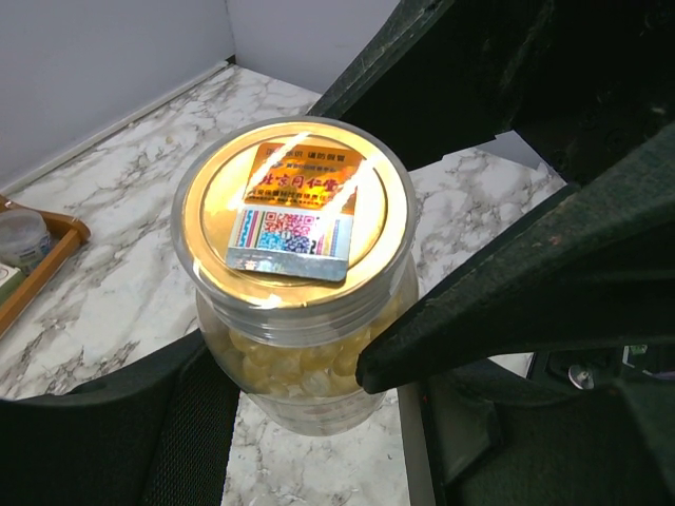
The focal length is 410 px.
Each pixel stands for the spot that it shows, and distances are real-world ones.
Operator: How far off is point 556,291 from point 384,380?
Robot: Point 384,380 and point 556,291 sit about 33 millimeters from each other.
Operator: Point 314,404 is how far from the camera?
Robot: The distance between the lens and point 314,404 is 91 millimeters.
Operator: What's the as-the-crow-flies distance from point 362,200 to point 27,143?
Robot: Taking depth into account, point 362,200 and point 27,143 are 734 millimeters apart.
Operator: Tell me if point 556,291 is beyond 100 millimeters from the camera. Answer yes or no.
Robot: No
